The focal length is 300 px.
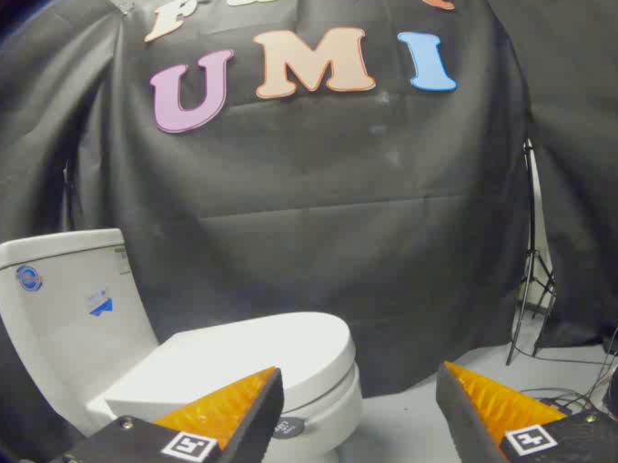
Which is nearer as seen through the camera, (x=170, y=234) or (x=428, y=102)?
(x=428, y=102)

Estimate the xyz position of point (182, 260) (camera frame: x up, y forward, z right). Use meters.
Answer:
(-0.091, 0.844, -0.385)

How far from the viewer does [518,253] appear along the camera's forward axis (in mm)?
818

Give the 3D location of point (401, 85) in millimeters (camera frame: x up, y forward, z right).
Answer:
(504, 753, 248)

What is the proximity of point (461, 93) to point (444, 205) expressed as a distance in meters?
0.407

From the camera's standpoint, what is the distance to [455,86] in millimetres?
719

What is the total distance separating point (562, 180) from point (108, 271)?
4.097 feet

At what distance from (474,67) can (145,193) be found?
1100 millimetres

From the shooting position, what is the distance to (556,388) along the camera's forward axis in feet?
1.960

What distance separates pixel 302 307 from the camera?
2.704 ft

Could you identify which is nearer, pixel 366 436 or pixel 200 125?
pixel 366 436

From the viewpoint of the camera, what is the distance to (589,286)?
69.1cm

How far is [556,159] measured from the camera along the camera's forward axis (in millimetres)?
680

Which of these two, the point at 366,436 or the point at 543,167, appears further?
the point at 543,167

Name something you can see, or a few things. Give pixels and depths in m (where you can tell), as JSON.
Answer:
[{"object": "tank", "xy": [62, 310]}, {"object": "light stand", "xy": [531, 275], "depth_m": 0.898}, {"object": "toilet lid", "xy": [243, 356]}]

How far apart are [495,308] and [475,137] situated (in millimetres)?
682

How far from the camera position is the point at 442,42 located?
701mm

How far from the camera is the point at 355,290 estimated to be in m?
0.810
